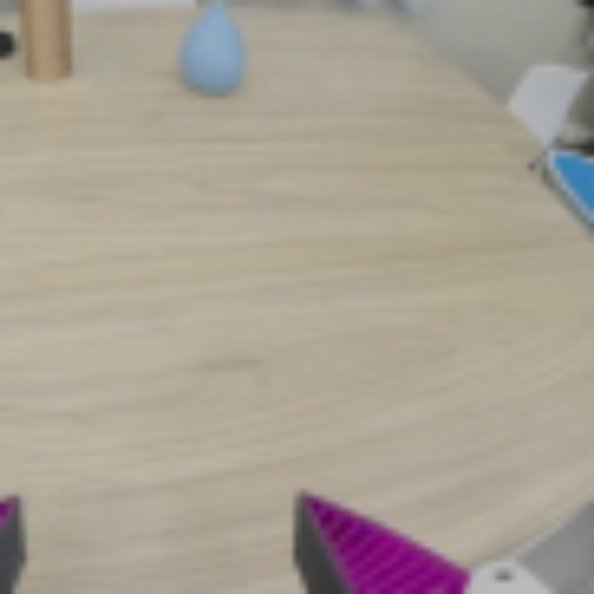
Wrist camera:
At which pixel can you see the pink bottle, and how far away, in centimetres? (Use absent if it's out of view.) absent
From this vantage point, how far off is the surface at <434, 94>? I need it in centimetres. Use a full sentence. The surface at <434, 94> sits 90.1 cm from the camera.
How much distance separates the camera from the surface at <159, 499>? I need it in centimetres. Use a full sentence. The z-distance from the camera to the surface at <159, 499> is 32.7 cm.
Point to the small blue vase, then give the depth in centimetres. (Use absent if it's out of view.) <212, 42>, 65.3 cm
